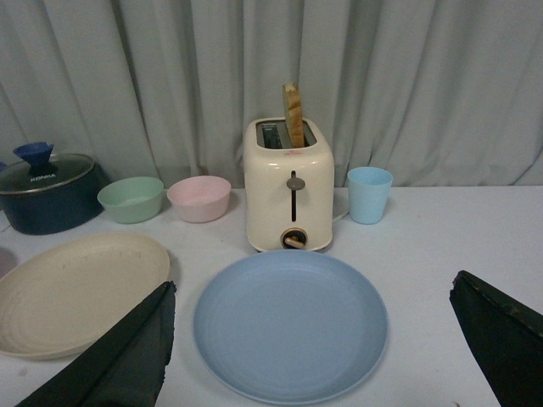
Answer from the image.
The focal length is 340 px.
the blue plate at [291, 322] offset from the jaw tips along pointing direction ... 209mm
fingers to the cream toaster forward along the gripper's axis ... 327mm
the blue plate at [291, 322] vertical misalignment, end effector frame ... down 256mm
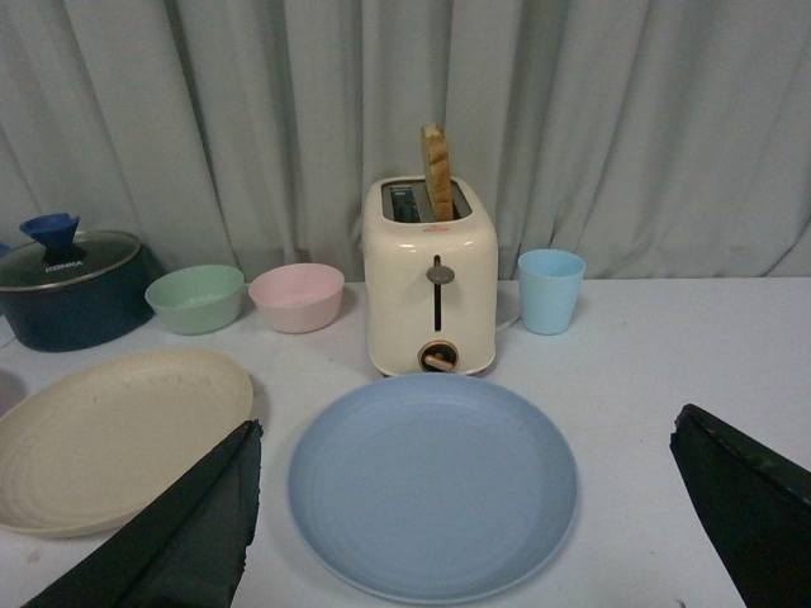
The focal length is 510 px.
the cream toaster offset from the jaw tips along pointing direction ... 326mm
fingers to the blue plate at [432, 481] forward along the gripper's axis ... 210mm
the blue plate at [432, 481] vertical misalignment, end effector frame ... down 257mm
